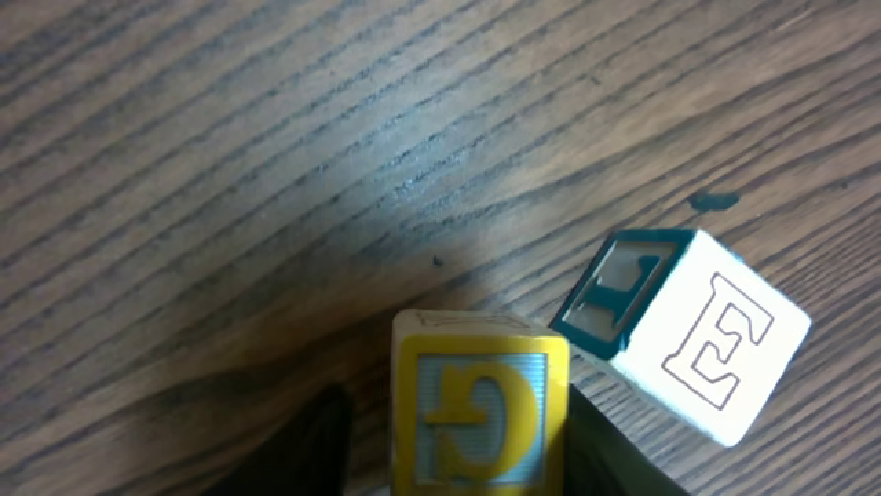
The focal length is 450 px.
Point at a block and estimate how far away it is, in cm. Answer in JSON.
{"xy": [680, 323], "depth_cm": 7.8}
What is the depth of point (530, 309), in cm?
10.7
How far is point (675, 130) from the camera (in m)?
0.112
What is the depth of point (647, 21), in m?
0.112
